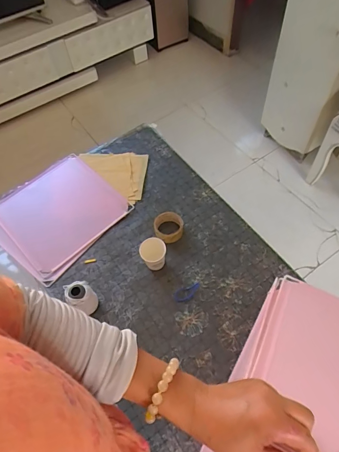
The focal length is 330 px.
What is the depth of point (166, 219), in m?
0.98
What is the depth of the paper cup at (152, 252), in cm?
93.0
